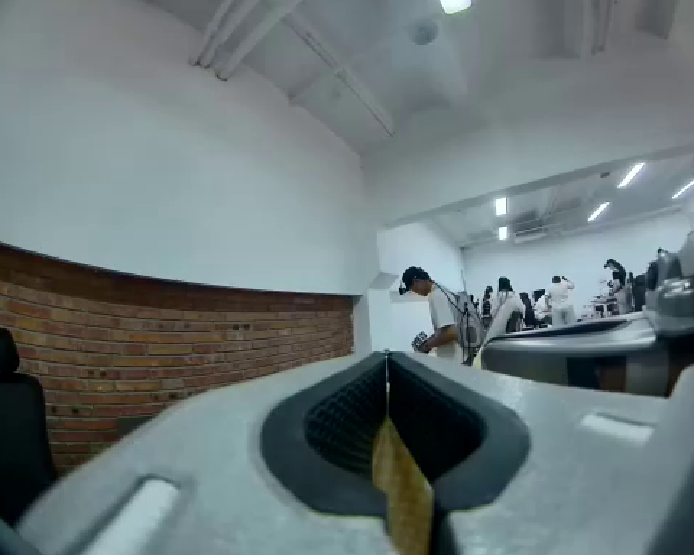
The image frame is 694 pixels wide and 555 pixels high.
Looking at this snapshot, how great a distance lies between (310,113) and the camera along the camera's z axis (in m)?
1.791

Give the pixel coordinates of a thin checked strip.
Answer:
[404,497]

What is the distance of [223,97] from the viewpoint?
1124 millimetres

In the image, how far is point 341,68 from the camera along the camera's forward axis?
1.265 metres

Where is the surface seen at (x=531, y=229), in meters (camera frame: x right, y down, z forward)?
(5.259, -1.277, 4.779)

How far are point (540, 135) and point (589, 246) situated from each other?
5771mm

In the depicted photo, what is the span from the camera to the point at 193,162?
1.032 m

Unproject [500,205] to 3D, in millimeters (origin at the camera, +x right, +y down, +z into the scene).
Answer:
(2785, -1267, 3199)

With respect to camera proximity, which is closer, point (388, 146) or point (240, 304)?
point (240, 304)

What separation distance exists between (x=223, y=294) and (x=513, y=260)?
271.90 inches

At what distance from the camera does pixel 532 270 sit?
491.1cm

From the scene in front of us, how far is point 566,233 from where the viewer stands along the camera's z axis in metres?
4.270

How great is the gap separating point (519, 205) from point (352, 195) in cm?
444.0

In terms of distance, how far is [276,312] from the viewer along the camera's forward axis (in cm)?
157.3

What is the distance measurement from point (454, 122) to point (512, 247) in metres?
5.332

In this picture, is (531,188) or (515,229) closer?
(531,188)

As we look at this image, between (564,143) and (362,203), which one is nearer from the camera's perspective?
(564,143)

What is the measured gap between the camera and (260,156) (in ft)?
4.553
